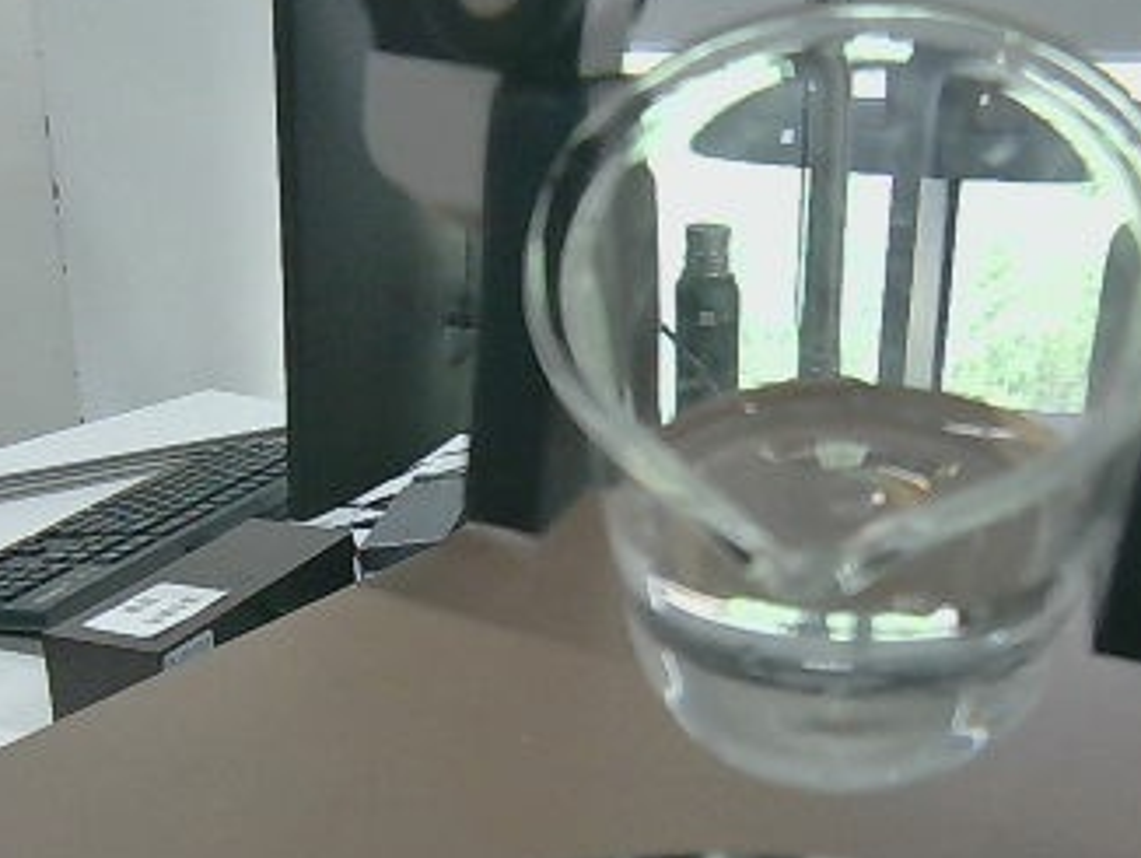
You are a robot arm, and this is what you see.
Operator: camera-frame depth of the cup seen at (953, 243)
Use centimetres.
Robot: 12.5
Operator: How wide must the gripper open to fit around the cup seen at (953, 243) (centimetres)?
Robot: 5.0
